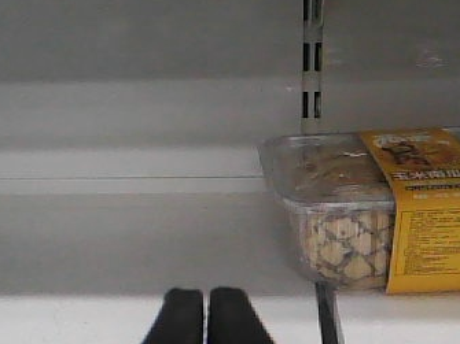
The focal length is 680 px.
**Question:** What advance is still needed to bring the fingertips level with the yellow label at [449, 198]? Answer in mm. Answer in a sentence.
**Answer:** Counting only the direction the gripper points, the yellow label at [449, 198] is ahead of the jaw tips by 334 millimeters.

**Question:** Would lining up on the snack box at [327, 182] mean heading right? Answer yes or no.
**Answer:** Yes

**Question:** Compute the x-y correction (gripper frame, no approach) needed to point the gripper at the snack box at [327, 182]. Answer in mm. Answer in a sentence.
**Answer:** The alignment correction needed for the snack box at [327, 182] in the end effector's frame is 94 millimeters to the right and 124 millimeters down.

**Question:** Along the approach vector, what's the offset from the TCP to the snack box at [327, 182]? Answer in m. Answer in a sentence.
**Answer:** Counting only the direction the gripper points, the snack box at [327, 182] is ahead of the jaw tips by 0.378 meters.

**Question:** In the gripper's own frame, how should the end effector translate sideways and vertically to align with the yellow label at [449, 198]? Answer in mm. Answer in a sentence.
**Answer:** To center the yellow label at [449, 198] on the tool axis, the gripper moves 171 millimeters to the right and 117 millimeters down.

